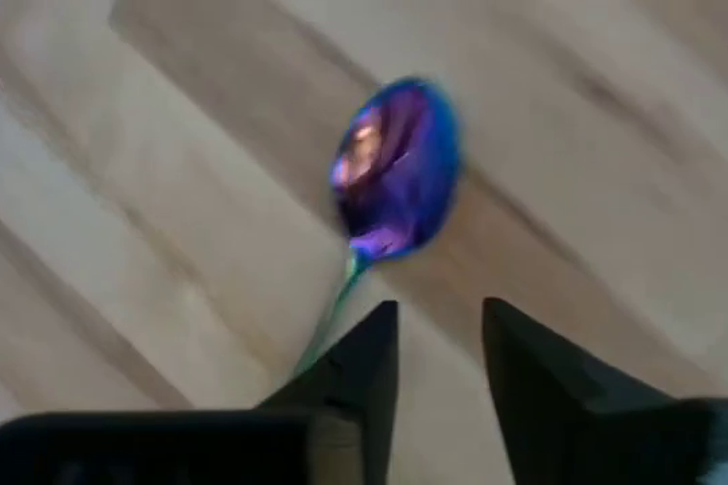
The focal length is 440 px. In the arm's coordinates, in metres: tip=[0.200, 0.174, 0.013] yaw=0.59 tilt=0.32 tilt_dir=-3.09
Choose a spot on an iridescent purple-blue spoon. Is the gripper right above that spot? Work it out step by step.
Iridescent purple-blue spoon: pixel (392, 169)
Spot straight below the gripper: (457, 292)
Error right in the image: about -0.014 m
Error up in the image: about 0.036 m
Image right, in the arm's axes = (cos(yaw), sin(yaw)) = (cos(0.59), sin(0.59)) = (0.831, 0.556)
Image up, in the arm's axes = (-sin(yaw), cos(yaw)) = (-0.556, 0.831)
Move = error right * image right + error up * image up = -0.014 * (0.831, 0.556) + 0.036 * (-0.556, 0.831) = (-0.032, 0.022) m
Goal = tip + move = (0.200, 0.174) + (-0.032, 0.022) = (0.168, 0.196) m
Length of the move = sqrt((-0.032)^2 + 0.022^2) = 0.039 m
Lined up (within 0.02 m)? 0.039 >= 0.02, so no
